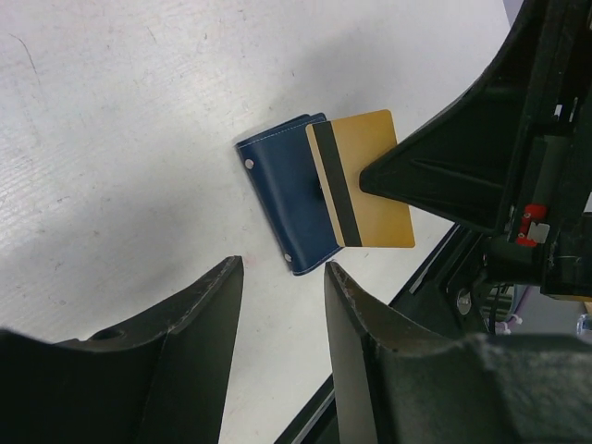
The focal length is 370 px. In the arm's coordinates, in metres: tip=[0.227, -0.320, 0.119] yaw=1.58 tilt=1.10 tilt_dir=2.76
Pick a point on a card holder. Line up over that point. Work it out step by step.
Card holder: at (276, 156)
Going straight down, the gripper lands at: (191, 263)
Offset right in the image ≈ 0.051 m
Offset up in the image ≈ 0.074 m
Image right, in the arm's axes = (cos(yaw), sin(yaw)) = (cos(1.58), sin(1.58)) = (-0.009, 1.000)
Image up, in the arm's axes = (-sin(yaw), cos(yaw)) = (-1.000, -0.009)
Move = offset right × image right + offset up × image up = 0.051 × (-0.009, 1.000) + 0.074 × (-1.000, -0.009) = (-0.074, 0.050) m
Goal = tip + move = (0.227, -0.320) + (-0.074, 0.050) = (0.153, -0.270) m
Distance to move = √((-0.074)² + 0.050²) = 0.089 m
Already lined up (within 0.02 m)? 0.089 ≥ 0.02, so no
